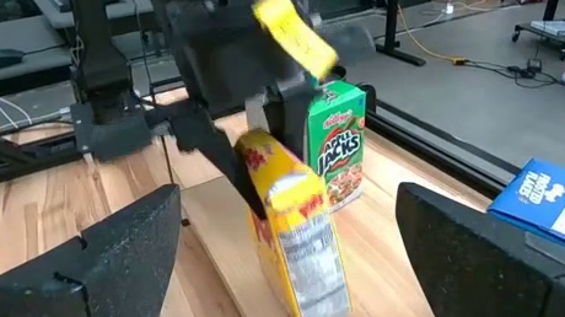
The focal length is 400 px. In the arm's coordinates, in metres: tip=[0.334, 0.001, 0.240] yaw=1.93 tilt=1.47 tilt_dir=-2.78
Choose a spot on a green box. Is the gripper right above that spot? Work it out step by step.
Green box: at (337, 112)
Where the gripper would land: below the image
Offset right in the image ≈ 0.050 m
Offset up in the image ≈ 0.240 m
Image right, in the arm's axes = (cos(yaw), sin(yaw)) = (cos(1.93), sin(1.93)) = (-0.352, 0.936)
Image up, in the arm's axes = (-sin(yaw), cos(yaw)) = (-0.936, -0.352)
Move = offset right * image right + offset up * image up = 0.050 * (-0.352, 0.936) + 0.240 * (-0.936, -0.352) = (-0.242, -0.038) m
Goal = tip + move = (0.334, 0.001) + (-0.242, -0.038) = (0.092, -0.037) m
Distance to move = sqrt((-0.242)^2 + (-0.038)^2) = 0.245 m
Lined up (within 0.02 m)? 0.245 >= 0.02, so no
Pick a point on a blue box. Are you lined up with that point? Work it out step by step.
Blue box: at (552, 199)
Where the gripper would land: below the image
Offset right in the image ≈ 0.145 m
Offset up in the image ≈ 0.092 m
Image right, in the arm's axes = (cos(yaw), sin(yaw)) = (cos(1.93), sin(1.93)) = (-0.352, 0.936)
Image up, in the arm's axes = (-sin(yaw), cos(yaw)) = (-0.936, -0.352)
Move = offset right * image right + offset up * image up = 0.145 * (-0.352, 0.936) + 0.092 * (-0.936, -0.352) = (-0.137, 0.103) m
Goal = tip + move = (0.334, 0.001) + (-0.137, 0.103) = (0.197, 0.104) m
Distance to move = sqrt((-0.137)^2 + 0.103^2) = 0.171 m
Lined up (within 0.02 m)? 0.171 >= 0.02, so no
